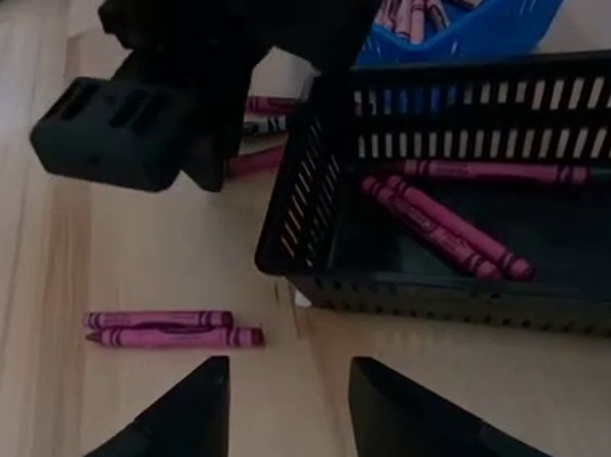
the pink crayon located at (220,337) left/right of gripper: left
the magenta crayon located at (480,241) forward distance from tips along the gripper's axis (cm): 12.5
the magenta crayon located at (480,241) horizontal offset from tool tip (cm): right: 9.2
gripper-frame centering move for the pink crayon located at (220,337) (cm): left: 2.3, then down: 4.6
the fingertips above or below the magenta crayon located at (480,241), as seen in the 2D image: below
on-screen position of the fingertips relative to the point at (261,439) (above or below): above
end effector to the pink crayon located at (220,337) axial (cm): 12.3
